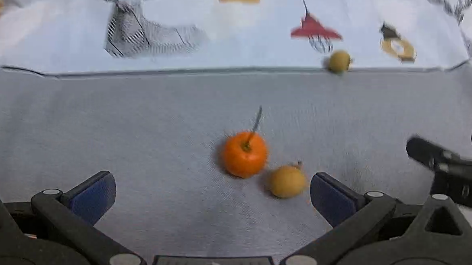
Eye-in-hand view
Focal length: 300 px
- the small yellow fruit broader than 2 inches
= no
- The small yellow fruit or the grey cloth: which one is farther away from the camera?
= grey cloth
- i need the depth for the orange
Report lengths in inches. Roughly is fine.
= 10
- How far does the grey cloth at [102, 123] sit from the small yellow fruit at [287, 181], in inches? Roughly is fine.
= 7
